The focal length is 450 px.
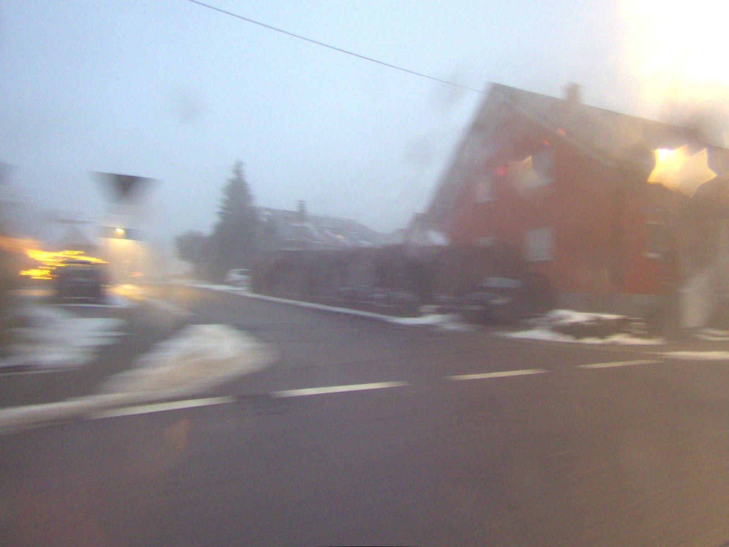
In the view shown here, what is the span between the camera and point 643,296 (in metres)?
15.0

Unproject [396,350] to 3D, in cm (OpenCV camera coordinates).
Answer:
(60, 136, 824)

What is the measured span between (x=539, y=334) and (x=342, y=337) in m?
4.92

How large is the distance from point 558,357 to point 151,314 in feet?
31.8

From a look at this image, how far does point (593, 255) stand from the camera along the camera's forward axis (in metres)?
12.9

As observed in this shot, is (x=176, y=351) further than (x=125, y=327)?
No

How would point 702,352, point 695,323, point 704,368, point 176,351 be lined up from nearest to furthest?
point 176,351, point 704,368, point 702,352, point 695,323

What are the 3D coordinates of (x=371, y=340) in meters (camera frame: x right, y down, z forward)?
(0.13, 1.28, 8.84)

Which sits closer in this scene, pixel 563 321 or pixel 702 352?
pixel 702 352

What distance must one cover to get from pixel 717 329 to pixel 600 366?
25.1ft

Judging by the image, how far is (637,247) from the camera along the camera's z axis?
15.0 meters

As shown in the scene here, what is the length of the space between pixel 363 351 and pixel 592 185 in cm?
1114

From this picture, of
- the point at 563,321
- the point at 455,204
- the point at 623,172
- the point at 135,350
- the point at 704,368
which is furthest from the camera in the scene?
the point at 455,204

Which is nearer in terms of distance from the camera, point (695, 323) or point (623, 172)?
point (695, 323)

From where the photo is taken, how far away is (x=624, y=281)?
578 inches

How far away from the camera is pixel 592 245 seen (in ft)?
48.6

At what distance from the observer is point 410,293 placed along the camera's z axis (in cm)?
1390

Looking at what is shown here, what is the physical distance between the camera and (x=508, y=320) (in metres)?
12.4

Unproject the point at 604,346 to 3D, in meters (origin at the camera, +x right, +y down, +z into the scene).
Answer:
(5.24, 1.53, 9.71)

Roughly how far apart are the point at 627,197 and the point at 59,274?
18582 mm

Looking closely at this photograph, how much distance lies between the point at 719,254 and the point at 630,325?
6.12 meters

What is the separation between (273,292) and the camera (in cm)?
2377

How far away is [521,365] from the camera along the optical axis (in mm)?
7165
